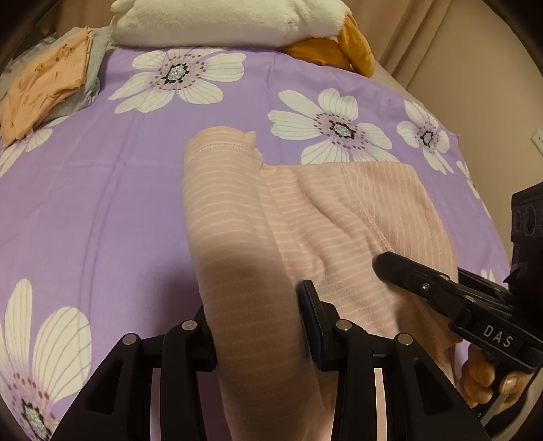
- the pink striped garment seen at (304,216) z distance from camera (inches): 5.5
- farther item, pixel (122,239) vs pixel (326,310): pixel (122,239)
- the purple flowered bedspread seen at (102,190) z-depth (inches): 5.6
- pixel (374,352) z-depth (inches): 2.5
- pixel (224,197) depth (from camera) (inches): 3.9
